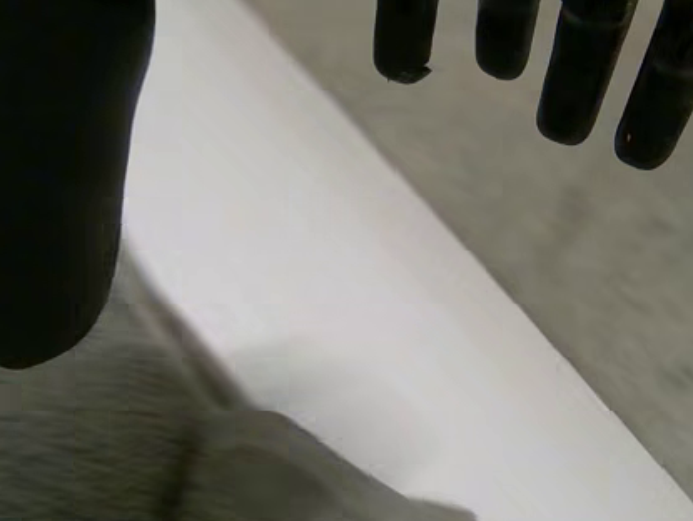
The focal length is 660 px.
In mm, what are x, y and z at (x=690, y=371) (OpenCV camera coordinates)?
(313, 101, 575)

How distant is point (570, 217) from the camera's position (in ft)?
2.08

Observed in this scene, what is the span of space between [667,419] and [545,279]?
6.80 inches

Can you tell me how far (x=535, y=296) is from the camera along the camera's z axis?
0.65m

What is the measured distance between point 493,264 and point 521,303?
4.9 centimetres

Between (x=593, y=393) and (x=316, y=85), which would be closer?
(x=593, y=393)

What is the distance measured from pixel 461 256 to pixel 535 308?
0.297 feet

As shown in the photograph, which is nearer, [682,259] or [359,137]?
[682,259]

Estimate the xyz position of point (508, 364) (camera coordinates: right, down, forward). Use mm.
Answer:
(137, 88, 545)

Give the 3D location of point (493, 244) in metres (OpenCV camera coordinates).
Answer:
(0.153, -0.016, 0.677)

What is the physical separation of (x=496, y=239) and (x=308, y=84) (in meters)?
0.28

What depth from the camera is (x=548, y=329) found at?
0.65 meters

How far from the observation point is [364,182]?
65.0cm

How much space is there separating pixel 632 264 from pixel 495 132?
0.19 meters

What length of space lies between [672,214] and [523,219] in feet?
0.46

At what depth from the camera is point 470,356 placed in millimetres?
517

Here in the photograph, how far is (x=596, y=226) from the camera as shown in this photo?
61.9cm

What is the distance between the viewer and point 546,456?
47.8cm

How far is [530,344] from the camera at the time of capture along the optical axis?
0.60 metres

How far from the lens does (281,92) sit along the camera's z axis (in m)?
0.70
